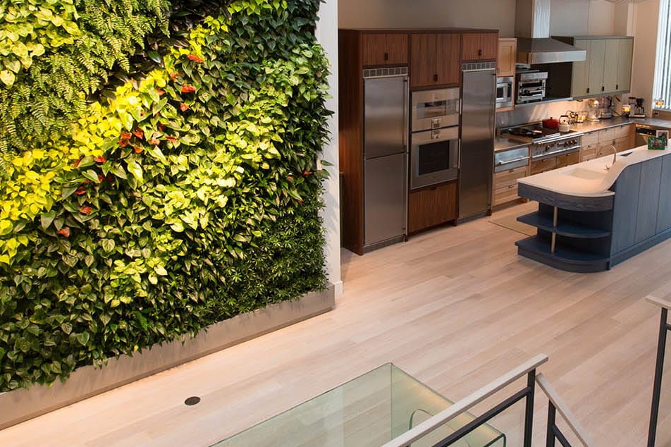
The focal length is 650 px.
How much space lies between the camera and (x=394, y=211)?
6.70 m

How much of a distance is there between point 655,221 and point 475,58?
8.55 ft

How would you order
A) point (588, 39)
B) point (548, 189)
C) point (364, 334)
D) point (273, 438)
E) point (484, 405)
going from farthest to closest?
point (588, 39), point (548, 189), point (364, 334), point (484, 405), point (273, 438)

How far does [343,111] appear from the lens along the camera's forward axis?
626cm

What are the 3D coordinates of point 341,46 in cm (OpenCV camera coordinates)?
(7, -169, 611)

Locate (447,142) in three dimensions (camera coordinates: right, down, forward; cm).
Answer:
(121, -87, 684)

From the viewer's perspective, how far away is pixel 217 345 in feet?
16.2

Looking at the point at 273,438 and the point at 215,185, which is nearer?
the point at 273,438

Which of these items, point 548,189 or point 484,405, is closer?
point 484,405

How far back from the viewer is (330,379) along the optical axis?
4.48 metres

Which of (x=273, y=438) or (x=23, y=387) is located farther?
(x=23, y=387)

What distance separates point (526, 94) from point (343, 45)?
117 inches

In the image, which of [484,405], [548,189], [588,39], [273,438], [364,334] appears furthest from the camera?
[588,39]

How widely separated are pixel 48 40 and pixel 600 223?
481cm

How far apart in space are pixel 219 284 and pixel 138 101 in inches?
55.7

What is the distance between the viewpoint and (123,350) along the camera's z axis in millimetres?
4527

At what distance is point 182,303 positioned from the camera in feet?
15.2

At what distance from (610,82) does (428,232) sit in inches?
165

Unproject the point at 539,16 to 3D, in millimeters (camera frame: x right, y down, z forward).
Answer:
(2638, -2677, 7902)

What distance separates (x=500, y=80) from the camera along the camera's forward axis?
763cm

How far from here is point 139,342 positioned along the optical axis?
4.58m

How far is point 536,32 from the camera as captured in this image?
7.91m

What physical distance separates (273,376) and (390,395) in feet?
4.36
